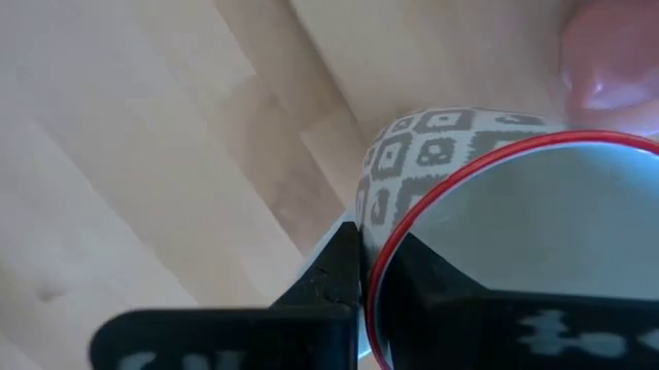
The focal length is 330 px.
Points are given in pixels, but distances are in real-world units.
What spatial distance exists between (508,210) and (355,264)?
68 millimetres

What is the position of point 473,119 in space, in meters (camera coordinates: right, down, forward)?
(0.045, -0.021, 0.104)

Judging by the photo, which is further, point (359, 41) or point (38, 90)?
point (38, 90)

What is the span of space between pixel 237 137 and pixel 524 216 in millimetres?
177

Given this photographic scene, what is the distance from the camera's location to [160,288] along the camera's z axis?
0.26 meters

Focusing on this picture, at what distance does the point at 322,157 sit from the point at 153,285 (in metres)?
0.16

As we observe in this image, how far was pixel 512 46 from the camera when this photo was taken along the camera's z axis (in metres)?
0.18

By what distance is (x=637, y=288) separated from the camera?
103 millimetres

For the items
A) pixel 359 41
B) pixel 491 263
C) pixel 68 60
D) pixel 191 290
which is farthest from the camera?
pixel 191 290

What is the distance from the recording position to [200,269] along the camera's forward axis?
0.25 m

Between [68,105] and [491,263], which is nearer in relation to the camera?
[491,263]

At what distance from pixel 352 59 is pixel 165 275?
0.686 ft

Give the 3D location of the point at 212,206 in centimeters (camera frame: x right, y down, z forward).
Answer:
(-8.4, 1.4, 23.9)

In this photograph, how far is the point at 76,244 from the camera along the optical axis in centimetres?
24.2

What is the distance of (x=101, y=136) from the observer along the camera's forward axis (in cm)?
22.0

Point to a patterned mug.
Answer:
(432, 154)

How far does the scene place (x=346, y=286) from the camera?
0.215 feet

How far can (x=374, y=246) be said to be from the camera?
0.09 m
